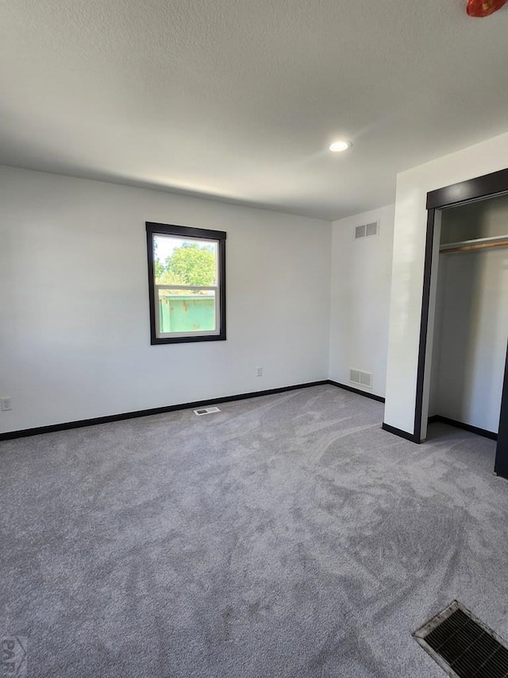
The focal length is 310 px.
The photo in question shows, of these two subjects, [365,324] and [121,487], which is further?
[365,324]

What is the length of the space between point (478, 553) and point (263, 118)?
2938 millimetres

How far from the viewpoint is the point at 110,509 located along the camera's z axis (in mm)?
2104

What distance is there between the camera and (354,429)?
340 centimetres

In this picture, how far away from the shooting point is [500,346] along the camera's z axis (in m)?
3.09

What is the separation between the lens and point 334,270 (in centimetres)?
497

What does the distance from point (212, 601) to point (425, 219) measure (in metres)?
3.24

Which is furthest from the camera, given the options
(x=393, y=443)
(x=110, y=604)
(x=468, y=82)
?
(x=393, y=443)

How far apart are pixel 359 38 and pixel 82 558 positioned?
2983 mm

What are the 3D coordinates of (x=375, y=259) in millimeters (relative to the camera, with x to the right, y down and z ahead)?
(1674, -1090, 4289)

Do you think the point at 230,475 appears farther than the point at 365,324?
No

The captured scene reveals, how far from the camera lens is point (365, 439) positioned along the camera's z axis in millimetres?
3168

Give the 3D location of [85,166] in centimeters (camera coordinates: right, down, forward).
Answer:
(-158, -161, 292)

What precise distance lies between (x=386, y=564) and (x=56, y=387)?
3.31 metres

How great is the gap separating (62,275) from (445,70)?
347cm

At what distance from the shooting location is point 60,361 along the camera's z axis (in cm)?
329

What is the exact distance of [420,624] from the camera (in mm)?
1350

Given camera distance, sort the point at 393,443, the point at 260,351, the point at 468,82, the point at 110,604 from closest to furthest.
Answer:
the point at 110,604 < the point at 468,82 < the point at 393,443 < the point at 260,351

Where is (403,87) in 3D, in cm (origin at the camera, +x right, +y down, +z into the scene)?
(85, -143, 178)

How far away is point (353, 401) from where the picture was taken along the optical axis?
4305 mm

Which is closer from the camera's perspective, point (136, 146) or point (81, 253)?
point (136, 146)

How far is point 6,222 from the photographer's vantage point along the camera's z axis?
297 centimetres

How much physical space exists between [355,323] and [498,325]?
1.82m
